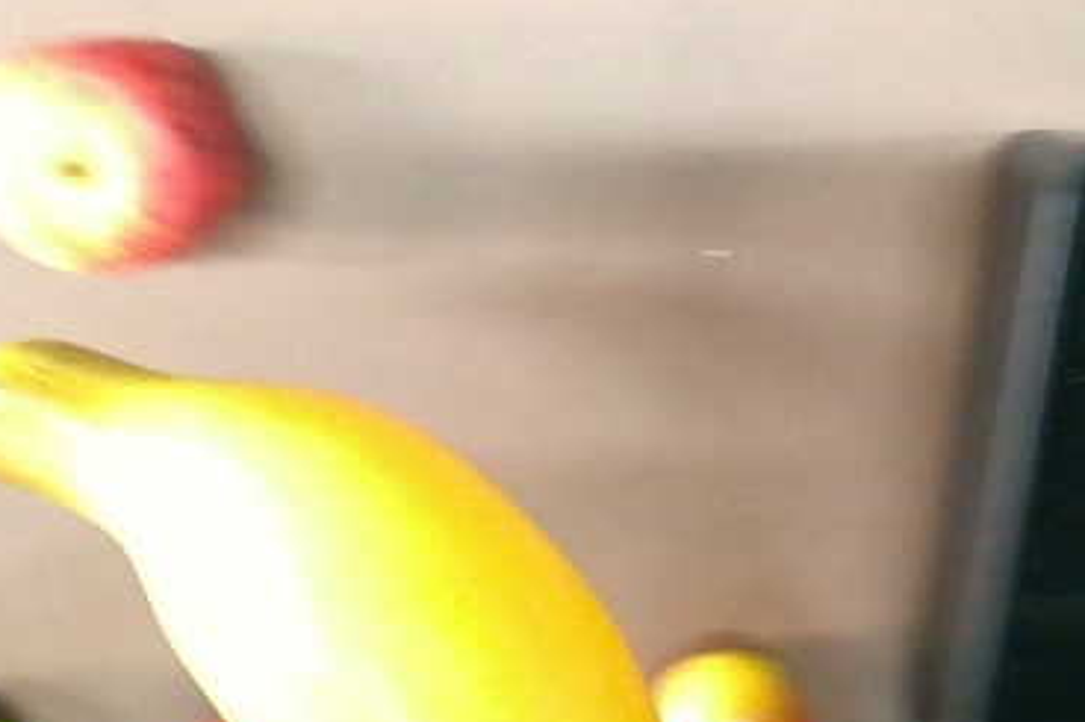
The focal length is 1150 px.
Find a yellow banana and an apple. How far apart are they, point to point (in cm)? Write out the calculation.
Yellow banana: pixel (437, 696), depth: about 11.0 cm
Apple: pixel (101, 151), depth: about 30.2 cm
Offset across the image: about 16.5 cm
Depth offset = 30.2 - 11.0 = 19.2 cm
Total distance = sqrt(offset across the image^2 + depth offset^2) = sqrt(16.5^2 + 19.2^2) = 25.3 cm
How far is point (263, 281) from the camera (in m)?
0.379
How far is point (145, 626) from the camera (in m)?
0.436
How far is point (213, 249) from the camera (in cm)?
37.5
